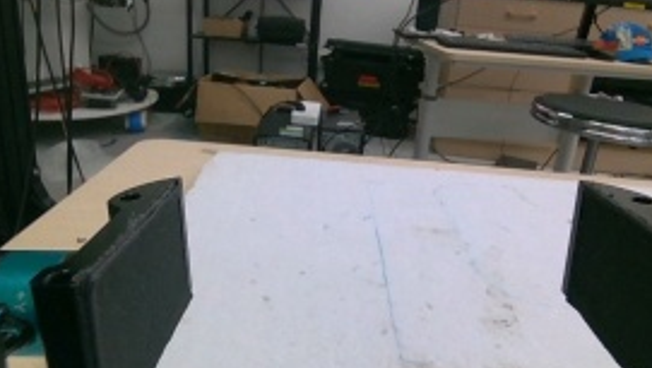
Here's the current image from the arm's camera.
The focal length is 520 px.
Which is closer to where the photo was taken from, pixel (x=6, y=200) or pixel (x=407, y=90)?
[a] pixel (x=6, y=200) [b] pixel (x=407, y=90)
[a]
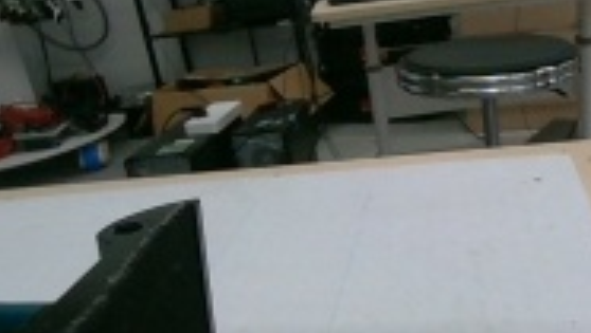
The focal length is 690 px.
Which is closer to where the photo was taken from, pixel (x=106, y=321) or pixel (x=74, y=163)?
[a] pixel (x=106, y=321) [b] pixel (x=74, y=163)
[a]
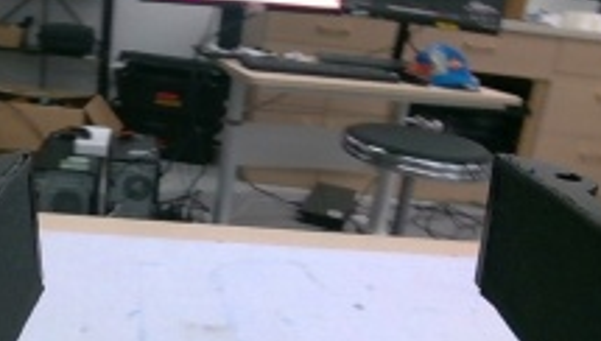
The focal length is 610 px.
Which is closer to where the photo was taken from, pixel (x=454, y=118) or pixel (x=166, y=283)?
[a] pixel (x=454, y=118) [b] pixel (x=166, y=283)
[b]
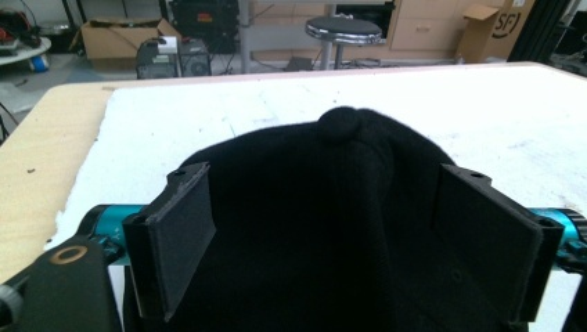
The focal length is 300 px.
Which is closer to where the photo was taken from, pixel (x=50, y=300) or pixel (x=352, y=33)?
[a] pixel (x=50, y=300) [b] pixel (x=352, y=33)
[a]
